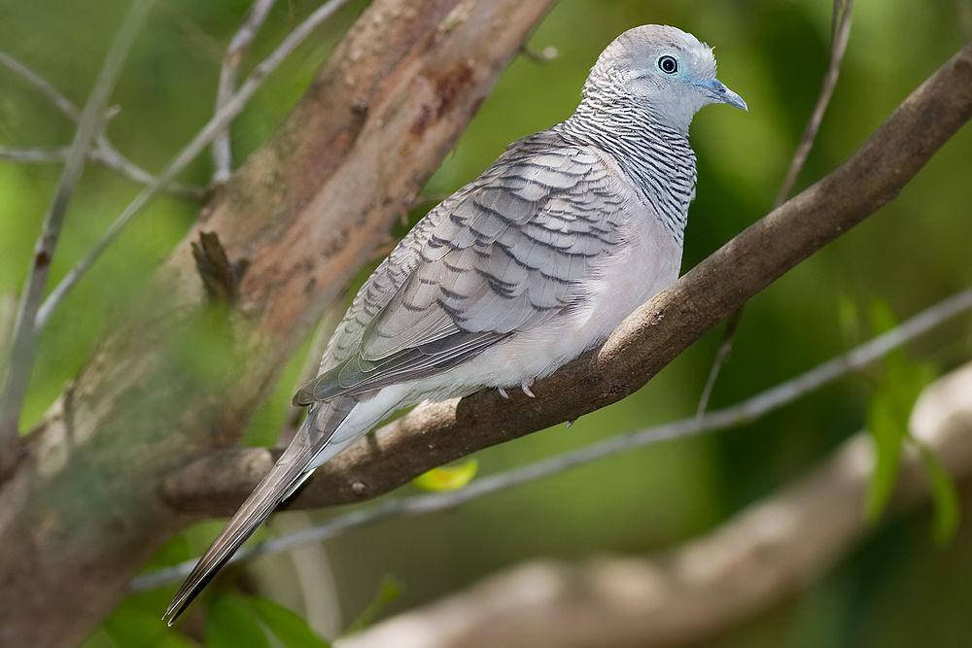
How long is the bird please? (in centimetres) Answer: Around 20.0 cm.
